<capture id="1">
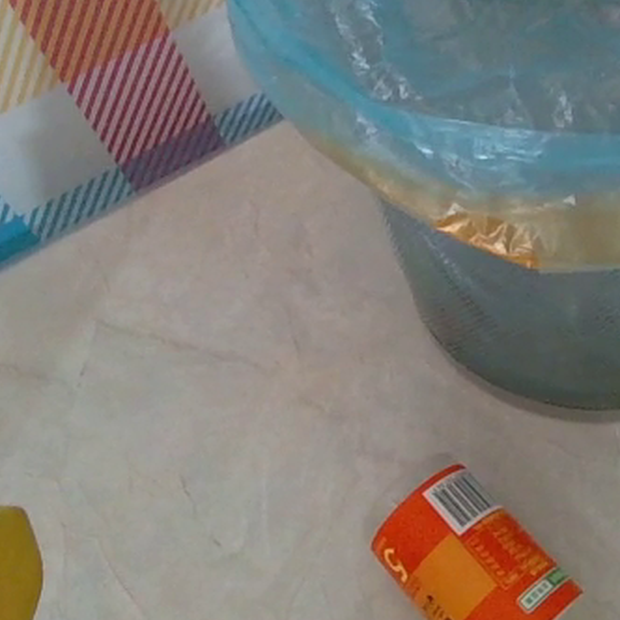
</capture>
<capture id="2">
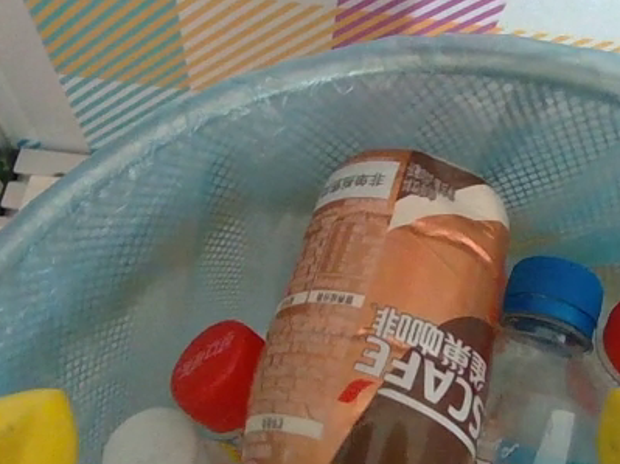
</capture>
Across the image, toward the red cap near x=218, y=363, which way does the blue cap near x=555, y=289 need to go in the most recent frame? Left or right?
left
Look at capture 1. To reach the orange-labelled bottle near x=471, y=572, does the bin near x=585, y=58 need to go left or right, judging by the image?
left
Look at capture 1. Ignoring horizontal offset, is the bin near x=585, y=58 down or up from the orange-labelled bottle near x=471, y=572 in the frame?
up
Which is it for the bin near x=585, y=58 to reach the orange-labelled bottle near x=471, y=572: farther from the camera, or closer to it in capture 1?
farther
